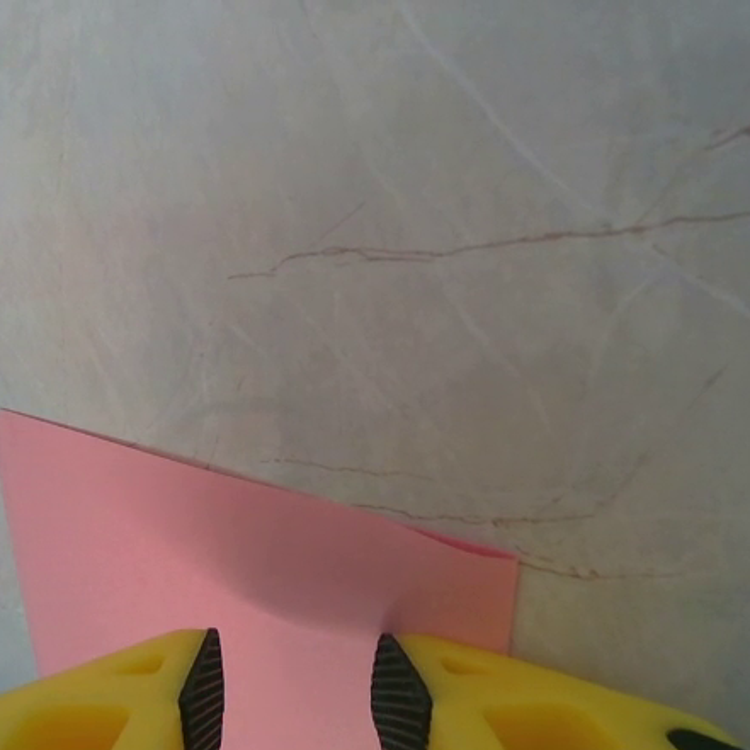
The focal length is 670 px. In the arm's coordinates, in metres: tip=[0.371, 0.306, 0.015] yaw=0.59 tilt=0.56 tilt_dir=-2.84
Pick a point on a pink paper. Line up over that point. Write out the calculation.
Pink paper: at (142, 545)
Where the gripper would land: (325, 639)
Gap right in the image ≈ -0.036 m
Gap up in the image ≈ 0.006 m
Image right, in the arm's axes = (cos(yaw), sin(yaw)) = (cos(0.59), sin(0.59)) = (0.831, 0.556)
Image up, in the arm's axes = (-sin(yaw), cos(yaw)) = (-0.556, 0.831)
Move = gap right × image right + gap up × image up = -0.036 × (0.831, 0.556) + 0.006 × (-0.556, 0.831) = (-0.033, -0.015) m
Target = tip + move = (0.371, 0.306) + (-0.033, -0.015) = (0.338, 0.291) m
Length of the move = √((-0.033)² + (-0.015)²) = 0.036 m
Lined up already (within 0.02 m)? 0.036 ≥ 0.02, so no
